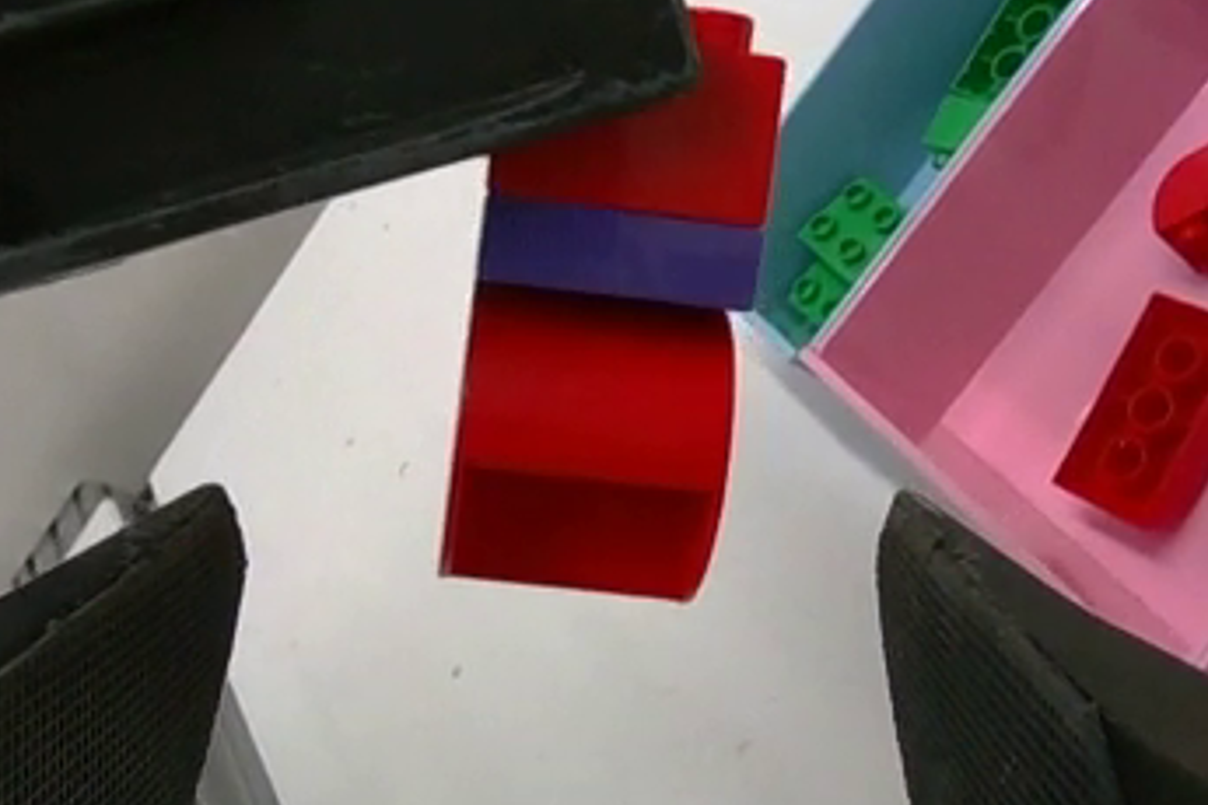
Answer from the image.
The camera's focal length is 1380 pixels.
If you resized a life-size image of the purple brick at column 554, row 246 to match the actual dimensions of the red lego brick at column 1160, row 421, would you be shrinking it? Answer: No
With only the camera's flash as light, would the purple brick at column 554, row 246 receive less flash light than the red lego brick at column 1160, row 421? Answer: No
Cutting a strip off one side of this photo to lose the red lego brick at column 1160, row 421 but keep the purple brick at column 554, row 246, which side should I cut, right or left? Answer: Right
Is this statement false or true: the purple brick at column 554, row 246 is smaller than the red lego brick at column 1160, row 421 in real life? Answer: True
Sorting the image centre and the red lego brick at column 1160, row 421 by x ascending, which comes first, the centre or the object? Answer: The centre
